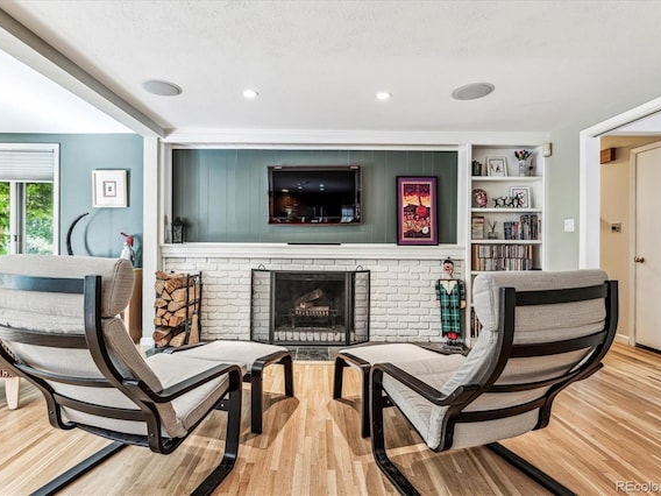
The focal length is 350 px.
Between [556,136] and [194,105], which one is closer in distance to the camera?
[194,105]

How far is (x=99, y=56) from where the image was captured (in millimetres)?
2199

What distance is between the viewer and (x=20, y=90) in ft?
9.60

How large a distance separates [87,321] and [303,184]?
9.64 feet

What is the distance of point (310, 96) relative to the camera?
9.24 feet

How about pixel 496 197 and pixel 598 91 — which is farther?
pixel 496 197

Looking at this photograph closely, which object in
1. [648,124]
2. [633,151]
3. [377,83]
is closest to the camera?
[377,83]

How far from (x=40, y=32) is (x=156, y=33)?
0.66 metres

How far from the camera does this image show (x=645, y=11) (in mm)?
1841

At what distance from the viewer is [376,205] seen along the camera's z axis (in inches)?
158

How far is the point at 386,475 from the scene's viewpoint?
5.25ft

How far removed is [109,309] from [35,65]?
1975mm

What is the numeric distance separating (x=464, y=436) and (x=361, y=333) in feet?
8.10

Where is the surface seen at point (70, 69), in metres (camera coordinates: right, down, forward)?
(-1.68, -1.15, 2.23)

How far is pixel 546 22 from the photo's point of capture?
75.0 inches

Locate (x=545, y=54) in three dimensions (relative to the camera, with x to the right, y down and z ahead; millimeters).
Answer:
(1317, -1192, 2220)

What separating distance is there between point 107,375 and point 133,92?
7.98 ft

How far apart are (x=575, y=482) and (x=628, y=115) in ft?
9.06

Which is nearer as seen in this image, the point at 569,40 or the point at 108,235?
the point at 569,40

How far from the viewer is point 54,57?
209 cm

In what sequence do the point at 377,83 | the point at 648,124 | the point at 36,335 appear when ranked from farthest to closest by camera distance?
the point at 648,124 → the point at 377,83 → the point at 36,335

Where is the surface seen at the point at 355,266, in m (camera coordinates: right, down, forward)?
(0.27, 0.20, 3.93)

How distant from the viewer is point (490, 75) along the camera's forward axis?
2492 millimetres
